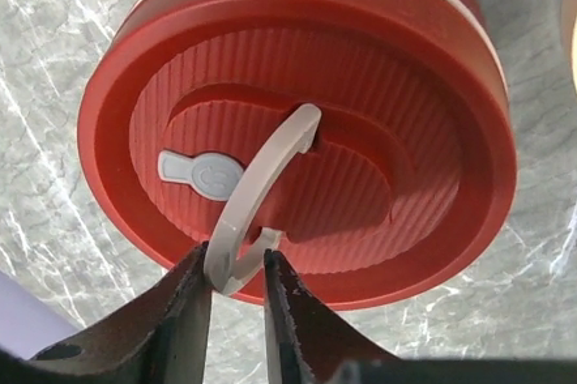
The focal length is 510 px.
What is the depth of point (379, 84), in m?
0.12
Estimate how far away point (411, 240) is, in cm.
15.1
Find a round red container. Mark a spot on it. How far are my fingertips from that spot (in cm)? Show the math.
Where the fingertips would meet: at (237, 258), depth ≈ 14.9 cm
Round red container: at (316, 1), depth ≈ 9.9 cm
Forward = object depth - fingertip depth = 9.9 - 14.9 = -5.0 cm
Right of the fingertips ≈ 1.7 cm
Down from the fingertips ≈ -5.6 cm
Straight-line distance = √(forward² + right² + down²) = √((-5.0)² + 1.7² + (-5.6)²) = 7.7 cm
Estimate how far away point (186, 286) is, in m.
0.11
